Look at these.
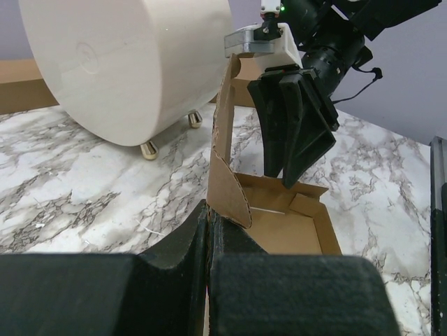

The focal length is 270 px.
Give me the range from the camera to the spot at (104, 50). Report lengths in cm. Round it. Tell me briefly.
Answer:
Depth: 31 centimeters.
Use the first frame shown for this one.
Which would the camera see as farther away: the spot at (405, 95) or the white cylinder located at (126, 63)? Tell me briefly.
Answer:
The spot at (405, 95).
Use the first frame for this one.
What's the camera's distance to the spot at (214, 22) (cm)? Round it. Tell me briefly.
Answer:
35 centimeters.
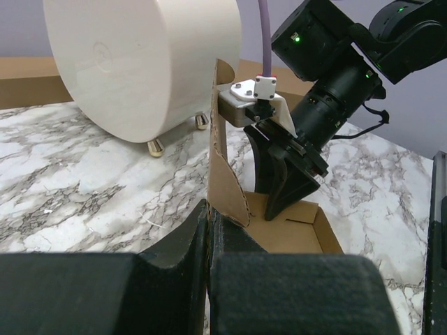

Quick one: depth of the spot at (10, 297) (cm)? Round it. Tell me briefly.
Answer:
3 centimeters from the camera.
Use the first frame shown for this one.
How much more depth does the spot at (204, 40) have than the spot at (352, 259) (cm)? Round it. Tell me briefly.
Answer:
30 centimeters, approximately.
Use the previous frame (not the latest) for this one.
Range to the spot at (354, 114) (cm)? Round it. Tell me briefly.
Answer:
Roughly 72 centimeters from the viewpoint.
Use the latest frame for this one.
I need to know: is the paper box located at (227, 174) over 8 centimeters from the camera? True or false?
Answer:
true
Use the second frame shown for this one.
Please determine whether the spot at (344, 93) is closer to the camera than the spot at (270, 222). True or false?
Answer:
true
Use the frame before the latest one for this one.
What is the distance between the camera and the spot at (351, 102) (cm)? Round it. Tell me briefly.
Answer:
Estimated at 71 centimeters.
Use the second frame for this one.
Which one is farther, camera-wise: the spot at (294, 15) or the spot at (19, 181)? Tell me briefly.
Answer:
My answer is the spot at (19, 181).
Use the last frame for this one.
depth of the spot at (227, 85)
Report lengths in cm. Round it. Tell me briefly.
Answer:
26 centimeters or so.
